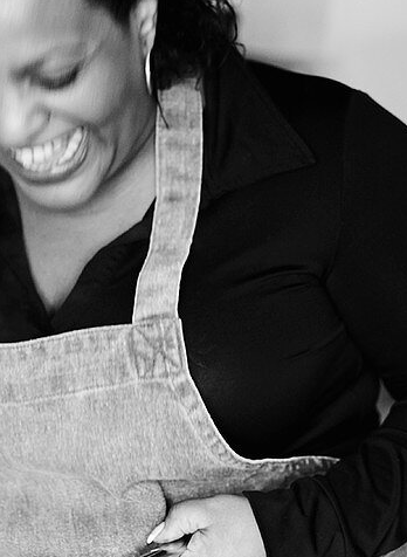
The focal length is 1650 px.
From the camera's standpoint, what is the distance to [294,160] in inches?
47.7

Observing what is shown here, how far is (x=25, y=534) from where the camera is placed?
1272 mm

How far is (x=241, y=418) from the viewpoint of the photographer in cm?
122

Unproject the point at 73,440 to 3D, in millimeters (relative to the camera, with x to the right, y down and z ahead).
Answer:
(-97, 121, 1234)

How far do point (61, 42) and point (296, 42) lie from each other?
50.1 inches

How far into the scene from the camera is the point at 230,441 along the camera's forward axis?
1228 millimetres

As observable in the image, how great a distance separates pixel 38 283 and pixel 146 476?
0.18 metres

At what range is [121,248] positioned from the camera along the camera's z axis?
125cm

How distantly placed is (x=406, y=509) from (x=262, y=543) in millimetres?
118

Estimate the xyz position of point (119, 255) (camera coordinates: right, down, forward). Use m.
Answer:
(-0.06, -0.02, 1.25)

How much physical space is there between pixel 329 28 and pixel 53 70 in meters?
1.28

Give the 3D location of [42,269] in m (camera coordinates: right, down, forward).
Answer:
(-0.13, -0.01, 1.30)

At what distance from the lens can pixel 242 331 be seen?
121 centimetres

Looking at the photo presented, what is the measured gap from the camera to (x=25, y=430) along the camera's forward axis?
49.0 inches

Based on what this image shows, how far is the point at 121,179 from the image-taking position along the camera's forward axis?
1274 mm

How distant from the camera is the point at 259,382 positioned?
3.98ft

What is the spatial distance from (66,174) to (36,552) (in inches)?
11.9

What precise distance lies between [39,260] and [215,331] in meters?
0.18
